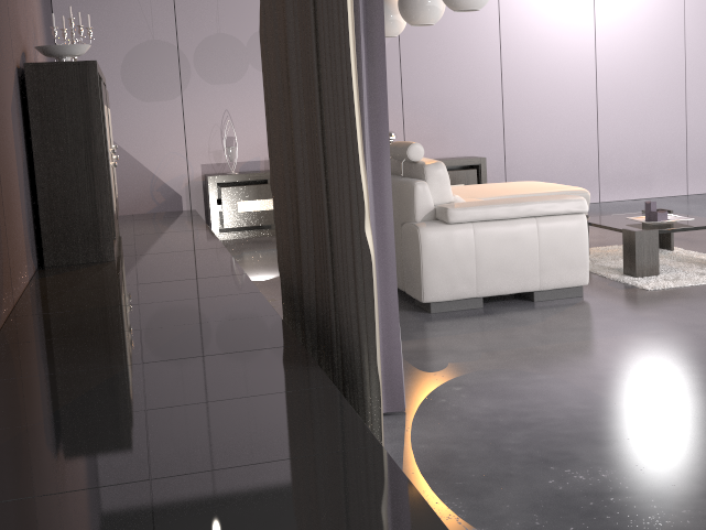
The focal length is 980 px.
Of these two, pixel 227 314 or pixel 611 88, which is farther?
pixel 611 88

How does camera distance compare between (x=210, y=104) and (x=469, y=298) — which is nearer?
(x=469, y=298)

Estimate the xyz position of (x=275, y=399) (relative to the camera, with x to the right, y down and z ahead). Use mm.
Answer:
(-200, 352, 2588)

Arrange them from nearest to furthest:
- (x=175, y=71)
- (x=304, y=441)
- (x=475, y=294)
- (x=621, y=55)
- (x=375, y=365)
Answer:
(x=304, y=441) < (x=375, y=365) < (x=475, y=294) < (x=175, y=71) < (x=621, y=55)

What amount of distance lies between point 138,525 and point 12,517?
0.88ft

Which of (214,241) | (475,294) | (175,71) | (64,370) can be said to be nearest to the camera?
(64,370)

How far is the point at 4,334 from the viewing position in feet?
12.0

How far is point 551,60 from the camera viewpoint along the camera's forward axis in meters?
9.32

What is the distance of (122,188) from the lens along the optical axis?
28.3 feet

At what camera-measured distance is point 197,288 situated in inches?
172

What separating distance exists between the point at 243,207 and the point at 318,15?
17.6ft

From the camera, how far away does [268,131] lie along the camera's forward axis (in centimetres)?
451

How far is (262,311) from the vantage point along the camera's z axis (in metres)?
3.76

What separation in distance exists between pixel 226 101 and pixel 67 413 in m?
6.39

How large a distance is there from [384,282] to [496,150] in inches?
248

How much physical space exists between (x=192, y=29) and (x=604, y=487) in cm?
683

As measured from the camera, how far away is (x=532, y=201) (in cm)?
497

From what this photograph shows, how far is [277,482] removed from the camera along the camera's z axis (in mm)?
2009

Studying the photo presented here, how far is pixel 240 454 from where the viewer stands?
7.18 feet

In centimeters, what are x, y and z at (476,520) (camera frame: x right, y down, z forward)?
(31, 64, 246)

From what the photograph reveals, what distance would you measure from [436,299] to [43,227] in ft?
6.99

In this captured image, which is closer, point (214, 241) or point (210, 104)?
point (214, 241)

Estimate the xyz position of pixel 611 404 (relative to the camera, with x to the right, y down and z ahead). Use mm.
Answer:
(884, 478, 3295)
